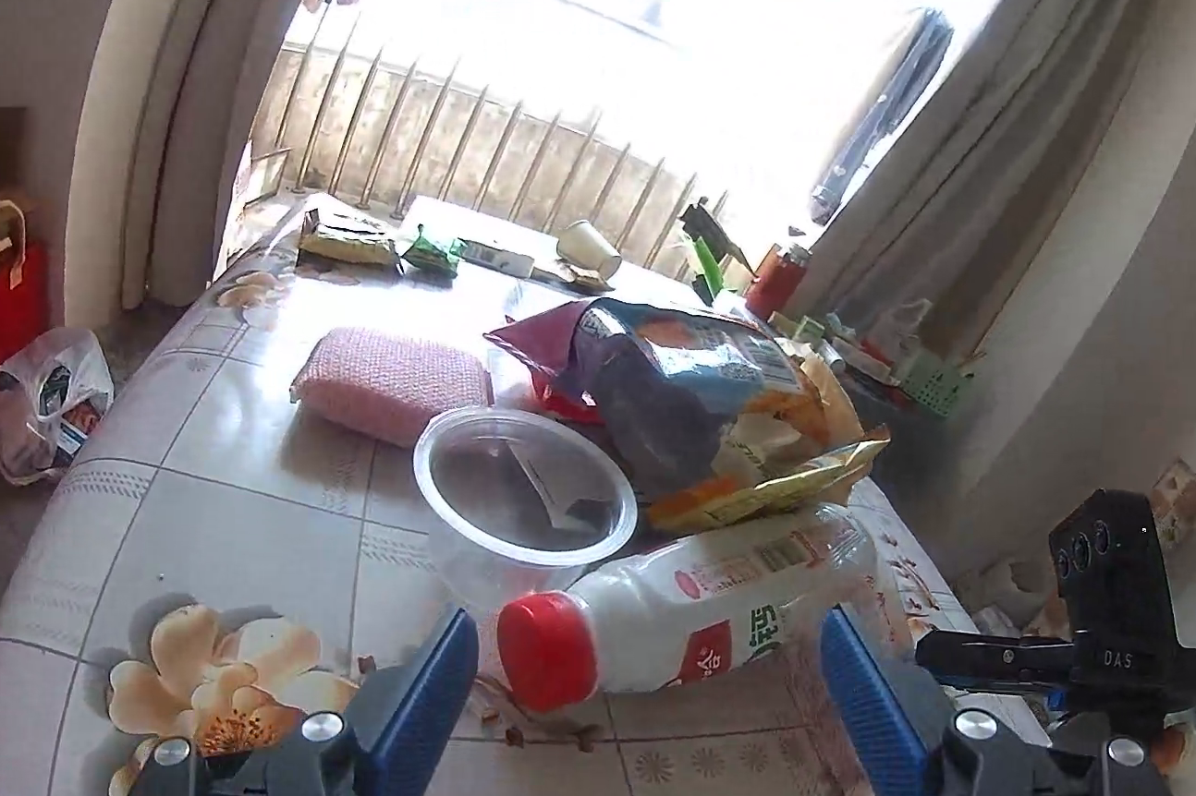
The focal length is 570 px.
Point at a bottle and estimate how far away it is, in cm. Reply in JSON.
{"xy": [696, 607], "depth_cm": 19.6}
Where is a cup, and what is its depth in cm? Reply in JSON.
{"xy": [583, 247], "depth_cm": 77.7}
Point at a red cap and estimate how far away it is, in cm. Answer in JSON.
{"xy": [547, 657], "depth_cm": 16.8}
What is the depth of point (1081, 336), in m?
1.059
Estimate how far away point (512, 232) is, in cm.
79.8
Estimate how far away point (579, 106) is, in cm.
177.7
